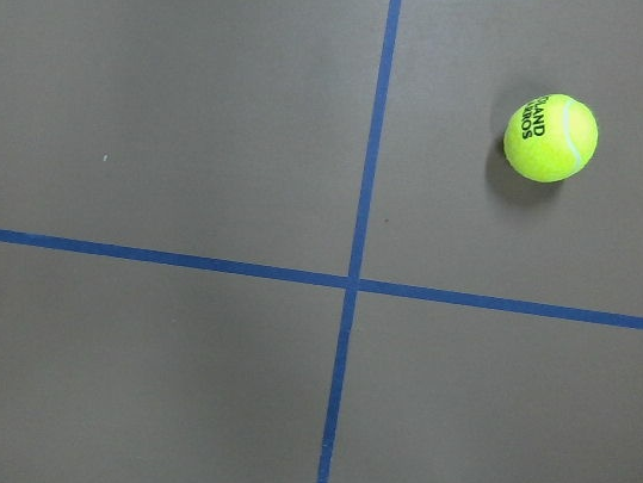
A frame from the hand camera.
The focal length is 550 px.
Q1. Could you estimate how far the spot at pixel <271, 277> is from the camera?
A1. 457 mm

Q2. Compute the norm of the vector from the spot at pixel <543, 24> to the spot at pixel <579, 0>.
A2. 39 mm

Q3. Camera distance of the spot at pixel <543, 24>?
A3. 482 mm

